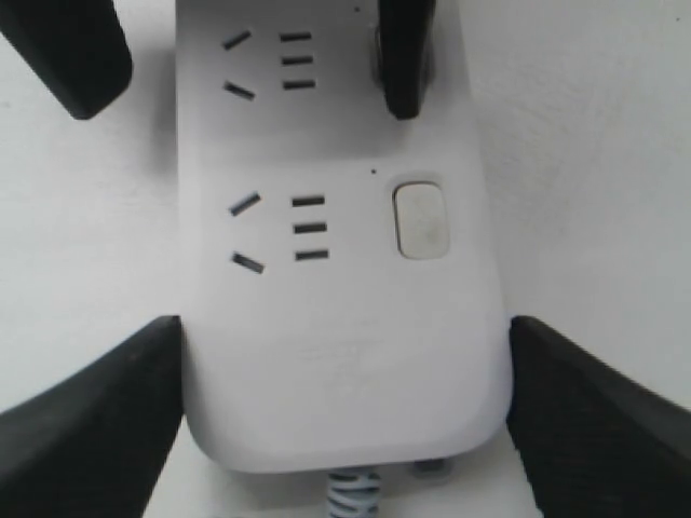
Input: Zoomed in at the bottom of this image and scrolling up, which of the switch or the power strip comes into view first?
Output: The power strip
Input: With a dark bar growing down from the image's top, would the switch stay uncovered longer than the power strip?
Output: No
